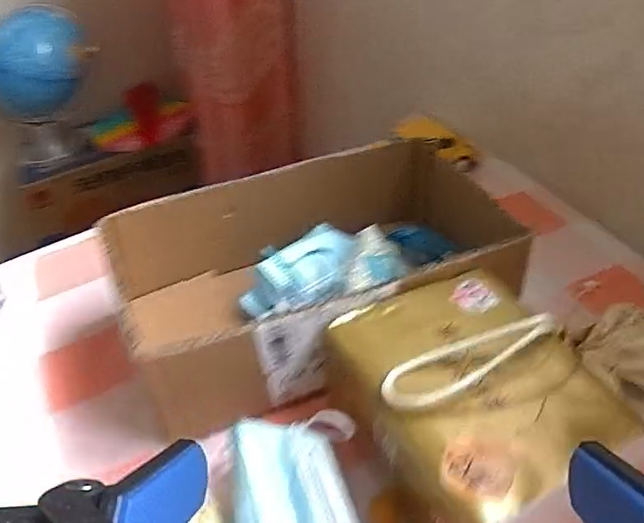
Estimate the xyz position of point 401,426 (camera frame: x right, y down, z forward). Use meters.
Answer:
(0.032, 0.067, 0.245)

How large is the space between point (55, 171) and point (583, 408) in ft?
3.302

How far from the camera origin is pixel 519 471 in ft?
0.716

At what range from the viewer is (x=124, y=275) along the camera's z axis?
1.283 feet

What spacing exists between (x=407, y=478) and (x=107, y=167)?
928 millimetres

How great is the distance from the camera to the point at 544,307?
38.0 centimetres

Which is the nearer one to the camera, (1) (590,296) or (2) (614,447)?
(2) (614,447)

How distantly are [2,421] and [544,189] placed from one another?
448 millimetres

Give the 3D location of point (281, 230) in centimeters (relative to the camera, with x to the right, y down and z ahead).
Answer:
(-2.8, -2.1, 42.4)

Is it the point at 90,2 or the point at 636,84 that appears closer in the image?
the point at 636,84

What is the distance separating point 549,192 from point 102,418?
38.7 centimetres

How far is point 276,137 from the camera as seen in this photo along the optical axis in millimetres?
983

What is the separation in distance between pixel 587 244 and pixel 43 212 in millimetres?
922

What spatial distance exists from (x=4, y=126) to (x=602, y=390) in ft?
4.018

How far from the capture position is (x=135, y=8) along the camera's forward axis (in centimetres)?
114.3

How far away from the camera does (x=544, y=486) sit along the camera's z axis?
21.2cm

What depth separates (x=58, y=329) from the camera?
399mm

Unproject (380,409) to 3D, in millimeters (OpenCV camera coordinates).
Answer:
(24, 63, 256)

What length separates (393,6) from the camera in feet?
2.101

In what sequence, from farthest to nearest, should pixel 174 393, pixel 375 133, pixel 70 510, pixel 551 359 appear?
pixel 375 133
pixel 174 393
pixel 551 359
pixel 70 510

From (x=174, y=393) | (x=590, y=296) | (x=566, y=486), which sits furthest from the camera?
(x=590, y=296)

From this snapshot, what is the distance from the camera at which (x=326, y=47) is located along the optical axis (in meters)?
0.821

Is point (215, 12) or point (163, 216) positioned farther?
point (215, 12)
